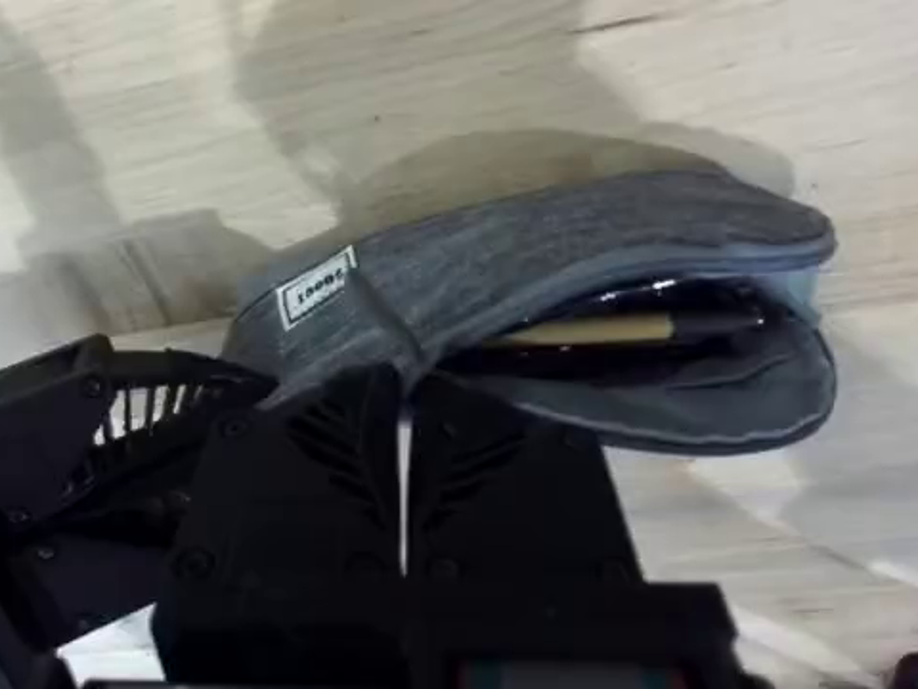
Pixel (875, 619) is 0 mm above the table.
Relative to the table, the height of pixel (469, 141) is 0 mm.
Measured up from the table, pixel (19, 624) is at 149 mm.
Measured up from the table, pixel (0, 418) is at 123 mm.
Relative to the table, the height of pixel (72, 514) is 127 mm.
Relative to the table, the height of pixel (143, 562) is 126 mm.
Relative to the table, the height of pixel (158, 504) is 115 mm.
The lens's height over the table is 275 mm.
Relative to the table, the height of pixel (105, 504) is 122 mm.
